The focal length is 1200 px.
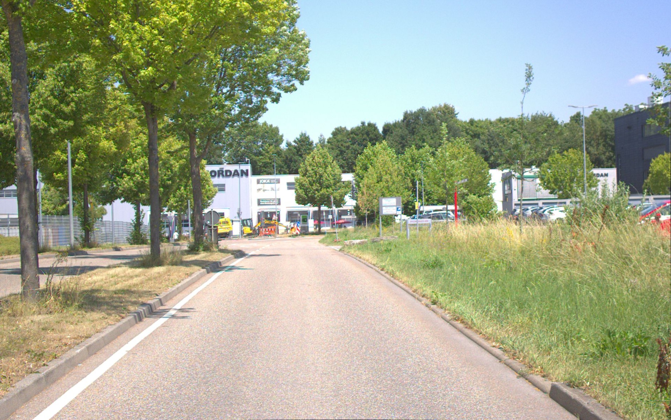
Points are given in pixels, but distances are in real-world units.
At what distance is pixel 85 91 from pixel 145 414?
1404 inches

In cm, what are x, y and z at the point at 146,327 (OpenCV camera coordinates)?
(-236, 152, 1514)

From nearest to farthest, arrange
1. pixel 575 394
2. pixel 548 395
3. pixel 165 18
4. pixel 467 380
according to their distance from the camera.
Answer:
pixel 575 394, pixel 548 395, pixel 467 380, pixel 165 18

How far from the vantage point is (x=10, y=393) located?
8.78 meters

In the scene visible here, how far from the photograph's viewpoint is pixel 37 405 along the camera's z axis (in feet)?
29.8

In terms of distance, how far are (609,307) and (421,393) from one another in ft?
11.9

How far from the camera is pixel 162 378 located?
10.5 meters

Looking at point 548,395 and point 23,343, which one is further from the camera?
point 23,343

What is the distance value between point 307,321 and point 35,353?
4.82m

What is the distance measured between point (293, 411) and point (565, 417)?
6.36ft

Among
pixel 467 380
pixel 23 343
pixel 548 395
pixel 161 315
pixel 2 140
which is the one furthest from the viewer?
pixel 2 140

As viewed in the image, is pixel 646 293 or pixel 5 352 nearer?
pixel 5 352

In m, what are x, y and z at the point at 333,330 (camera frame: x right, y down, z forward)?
(0.00, 1.49, 14.47)

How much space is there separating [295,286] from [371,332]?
8.25 metres

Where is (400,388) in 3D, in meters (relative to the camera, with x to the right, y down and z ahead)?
(0.55, 1.48, 9.78)

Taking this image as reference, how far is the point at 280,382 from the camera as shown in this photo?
10298 millimetres

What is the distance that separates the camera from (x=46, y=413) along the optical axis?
28.9 ft

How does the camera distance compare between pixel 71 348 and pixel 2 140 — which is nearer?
pixel 71 348

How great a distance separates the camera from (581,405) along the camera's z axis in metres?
8.32

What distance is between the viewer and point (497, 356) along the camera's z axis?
11.8m

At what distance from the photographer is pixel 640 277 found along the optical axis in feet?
50.8

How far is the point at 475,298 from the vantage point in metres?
16.6

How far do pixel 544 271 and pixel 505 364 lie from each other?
766cm
